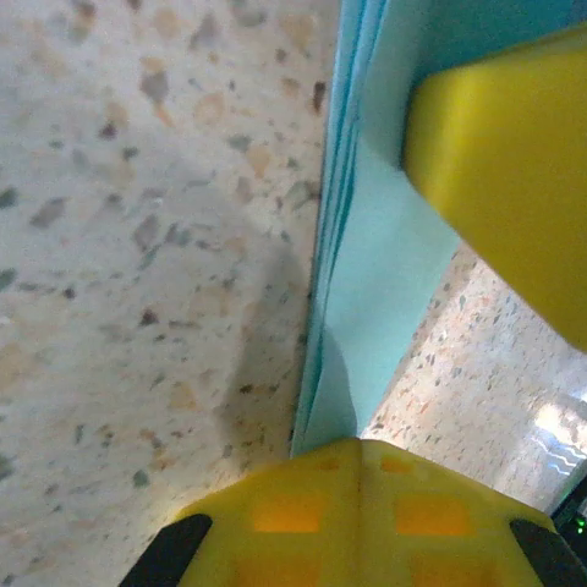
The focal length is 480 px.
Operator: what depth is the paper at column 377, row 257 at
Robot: 7.8 centimeters
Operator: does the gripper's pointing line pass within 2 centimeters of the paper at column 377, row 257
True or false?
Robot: false
